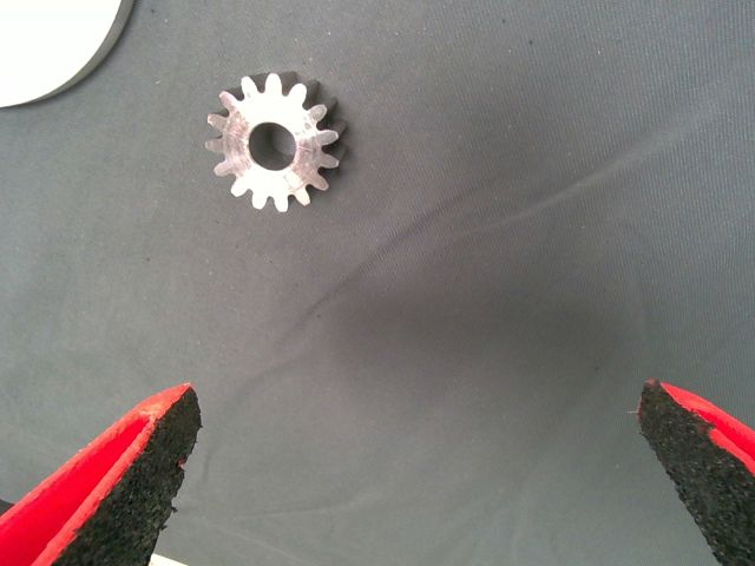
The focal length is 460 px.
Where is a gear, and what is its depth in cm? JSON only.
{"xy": [271, 106], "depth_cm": 13.2}
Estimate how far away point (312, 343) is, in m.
0.20
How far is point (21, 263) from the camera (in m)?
0.19
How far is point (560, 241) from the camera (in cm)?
17.3
